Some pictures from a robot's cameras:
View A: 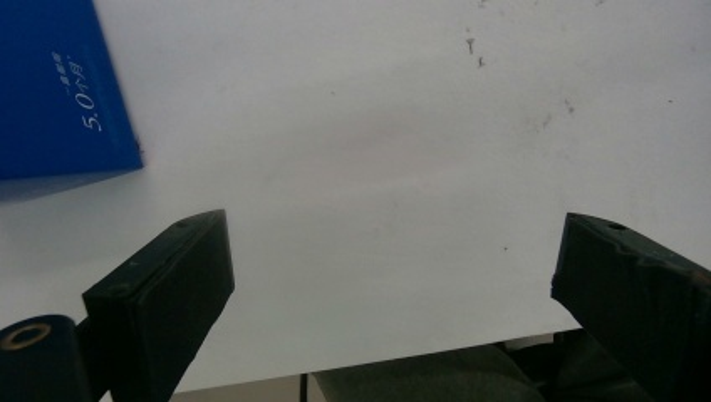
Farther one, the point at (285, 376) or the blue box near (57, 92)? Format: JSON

{"estimate": "point at (285, 376)"}

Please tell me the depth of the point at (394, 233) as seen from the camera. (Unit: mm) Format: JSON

{"estimate_mm": 200}

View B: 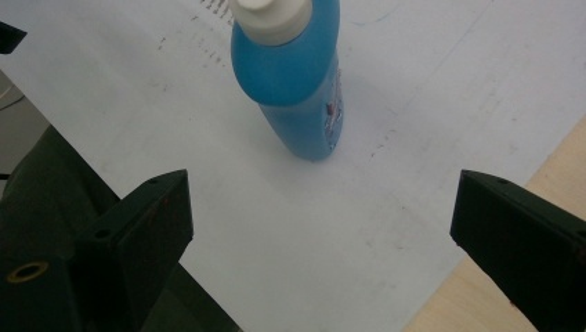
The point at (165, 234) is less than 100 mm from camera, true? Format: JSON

{"estimate": true}

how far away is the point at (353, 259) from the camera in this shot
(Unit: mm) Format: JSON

{"estimate_mm": 274}

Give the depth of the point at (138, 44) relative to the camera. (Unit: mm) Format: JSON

{"estimate_mm": 352}

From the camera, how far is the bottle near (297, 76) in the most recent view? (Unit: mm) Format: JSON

{"estimate_mm": 137}

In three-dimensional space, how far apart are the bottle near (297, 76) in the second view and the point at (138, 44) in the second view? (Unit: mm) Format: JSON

{"estimate_mm": 300}

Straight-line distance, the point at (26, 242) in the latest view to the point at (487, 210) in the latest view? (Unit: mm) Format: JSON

{"estimate_mm": 548}

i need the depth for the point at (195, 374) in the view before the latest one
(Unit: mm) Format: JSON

{"estimate_mm": 219}

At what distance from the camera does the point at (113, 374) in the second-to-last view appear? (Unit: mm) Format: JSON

{"estimate_mm": 61}

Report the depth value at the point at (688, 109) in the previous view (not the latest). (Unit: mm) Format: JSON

{"estimate_mm": 184}

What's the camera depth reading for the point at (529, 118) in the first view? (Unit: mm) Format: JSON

{"estimate_mm": 188}

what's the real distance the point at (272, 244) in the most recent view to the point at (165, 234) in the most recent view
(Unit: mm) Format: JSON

{"estimate_mm": 219}

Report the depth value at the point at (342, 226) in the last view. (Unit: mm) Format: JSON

{"estimate_mm": 281}

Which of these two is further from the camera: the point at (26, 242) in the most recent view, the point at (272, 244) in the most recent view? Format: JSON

{"estimate": "point at (26, 242) in the most recent view"}

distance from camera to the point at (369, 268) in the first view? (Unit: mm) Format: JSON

{"estimate_mm": 204}

